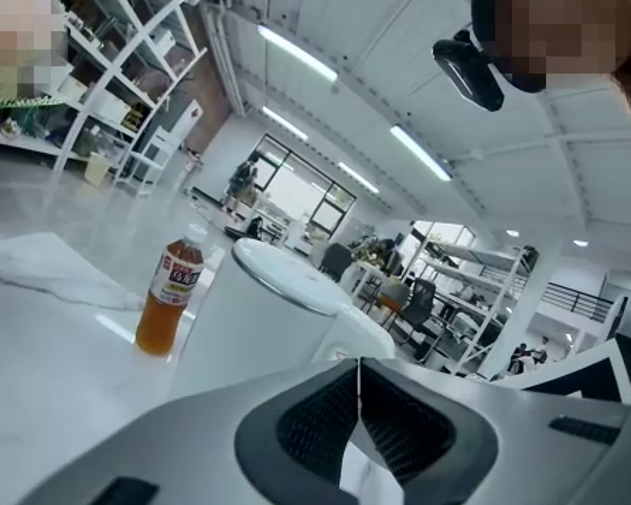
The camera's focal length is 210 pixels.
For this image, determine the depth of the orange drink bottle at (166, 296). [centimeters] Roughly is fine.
~28 centimeters

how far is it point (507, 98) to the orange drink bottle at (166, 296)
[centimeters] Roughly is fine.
~285 centimeters

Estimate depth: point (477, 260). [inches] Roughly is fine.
~122 inches

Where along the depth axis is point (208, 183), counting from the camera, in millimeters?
~5460 millimeters

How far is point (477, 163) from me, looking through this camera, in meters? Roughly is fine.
~2.49 meters

